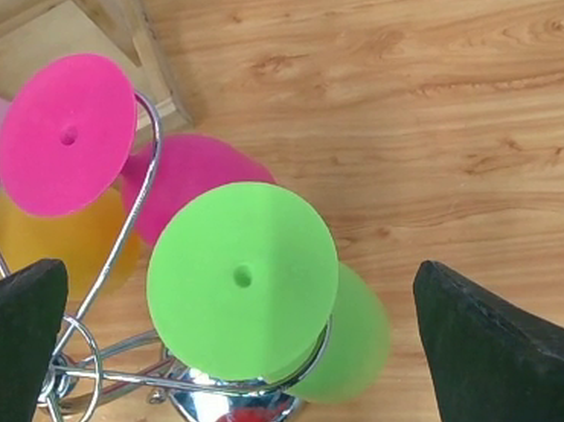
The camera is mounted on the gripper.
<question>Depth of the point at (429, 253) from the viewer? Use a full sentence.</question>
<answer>From the lens, the point at (429, 253) is about 0.541 metres away.</answer>
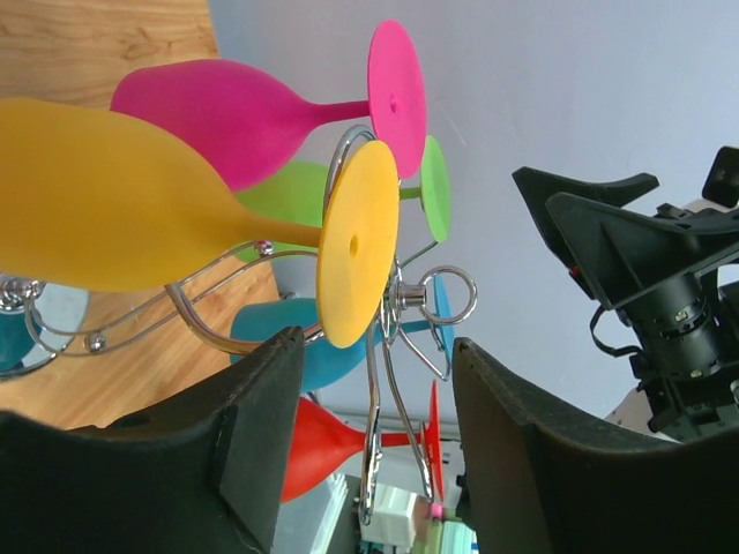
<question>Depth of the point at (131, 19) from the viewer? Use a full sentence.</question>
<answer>From the lens, the point at (131, 19) is about 0.476 metres away.</answer>
